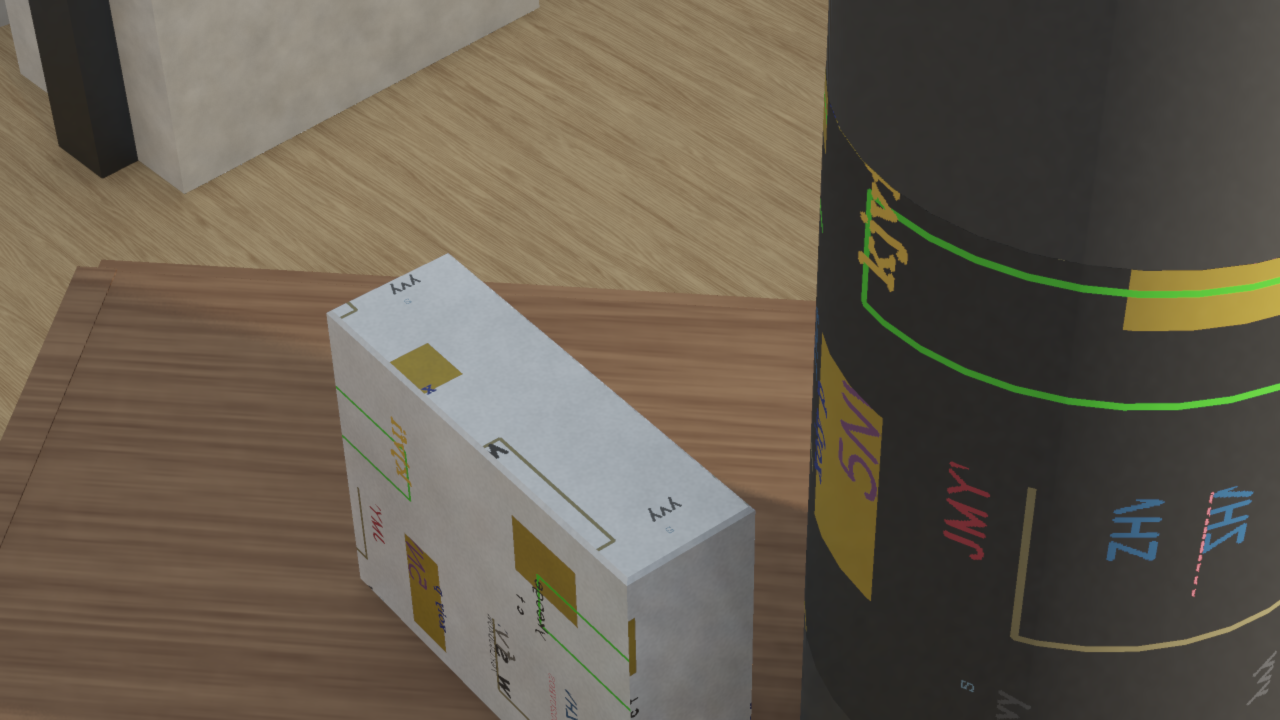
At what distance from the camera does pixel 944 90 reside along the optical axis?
33.0cm

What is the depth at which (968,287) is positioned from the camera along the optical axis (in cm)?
34.7

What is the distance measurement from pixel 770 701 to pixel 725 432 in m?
0.076

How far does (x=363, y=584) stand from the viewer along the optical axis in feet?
1.664

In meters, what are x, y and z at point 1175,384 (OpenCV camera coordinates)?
(0.074, 0.003, 0.348)

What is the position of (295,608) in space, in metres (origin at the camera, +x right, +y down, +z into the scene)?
(-0.069, 0.050, 0.503)

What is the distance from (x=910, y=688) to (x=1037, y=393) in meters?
0.073

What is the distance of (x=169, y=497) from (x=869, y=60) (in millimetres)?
237

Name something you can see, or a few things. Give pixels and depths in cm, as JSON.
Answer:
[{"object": "box", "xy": [535, 514], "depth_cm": 42.5}]

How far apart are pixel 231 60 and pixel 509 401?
7.548ft

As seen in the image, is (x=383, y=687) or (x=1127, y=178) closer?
(x=1127, y=178)

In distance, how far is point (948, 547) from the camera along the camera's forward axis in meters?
0.380

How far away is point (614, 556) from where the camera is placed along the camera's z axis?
16.22 inches

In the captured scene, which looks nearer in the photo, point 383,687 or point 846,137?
point 846,137

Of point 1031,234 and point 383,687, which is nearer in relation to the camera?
point 1031,234

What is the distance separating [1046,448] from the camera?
35.9 centimetres

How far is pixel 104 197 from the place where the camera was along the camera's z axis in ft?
8.957

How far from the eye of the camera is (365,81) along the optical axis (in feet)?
9.321
